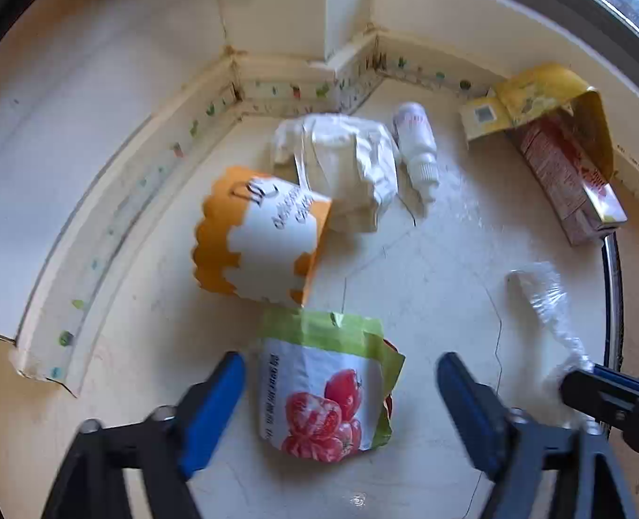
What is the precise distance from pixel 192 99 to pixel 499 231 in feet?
0.756

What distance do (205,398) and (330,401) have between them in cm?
4.7

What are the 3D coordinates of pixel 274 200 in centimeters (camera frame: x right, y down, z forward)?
(-1.7, -2.2, 10.3)

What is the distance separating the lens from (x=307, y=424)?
0.321ft

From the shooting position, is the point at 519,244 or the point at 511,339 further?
the point at 519,244

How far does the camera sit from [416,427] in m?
0.114

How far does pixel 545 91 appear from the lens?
0.452 ft

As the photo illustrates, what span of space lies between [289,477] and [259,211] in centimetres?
11.8

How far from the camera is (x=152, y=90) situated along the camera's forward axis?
0.144m

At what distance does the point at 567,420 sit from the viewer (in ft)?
0.344

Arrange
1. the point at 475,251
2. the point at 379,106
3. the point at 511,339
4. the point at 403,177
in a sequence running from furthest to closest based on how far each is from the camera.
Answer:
1. the point at 379,106
2. the point at 403,177
3. the point at 475,251
4. the point at 511,339

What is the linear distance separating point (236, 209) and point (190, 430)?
0.073m

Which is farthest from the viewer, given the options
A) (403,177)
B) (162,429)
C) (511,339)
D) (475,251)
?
(403,177)

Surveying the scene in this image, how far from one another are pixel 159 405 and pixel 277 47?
0.809 ft

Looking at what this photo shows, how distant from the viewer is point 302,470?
107 mm

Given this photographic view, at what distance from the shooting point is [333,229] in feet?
0.484

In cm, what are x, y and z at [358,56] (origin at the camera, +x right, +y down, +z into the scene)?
(2.9, -16.9, 19.5)

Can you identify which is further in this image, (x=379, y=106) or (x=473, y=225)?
(x=379, y=106)

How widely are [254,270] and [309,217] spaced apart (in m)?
0.027

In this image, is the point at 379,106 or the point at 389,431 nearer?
the point at 389,431

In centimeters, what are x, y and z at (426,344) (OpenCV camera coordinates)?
(5.3, 4.1, 13.1)

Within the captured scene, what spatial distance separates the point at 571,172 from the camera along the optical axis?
14.4 cm

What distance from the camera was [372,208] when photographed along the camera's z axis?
13.0 cm
